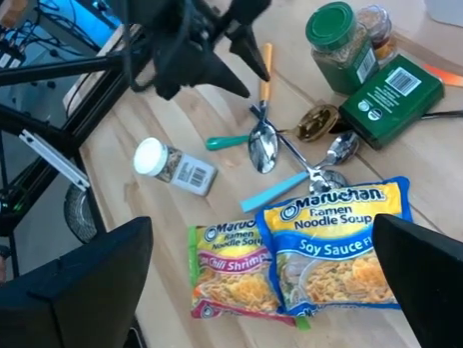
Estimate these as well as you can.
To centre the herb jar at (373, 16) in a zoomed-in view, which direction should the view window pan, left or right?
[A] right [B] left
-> A
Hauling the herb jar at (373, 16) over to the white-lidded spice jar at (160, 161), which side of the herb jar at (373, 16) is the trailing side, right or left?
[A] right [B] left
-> A
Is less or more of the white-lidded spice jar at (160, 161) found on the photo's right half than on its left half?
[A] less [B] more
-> A
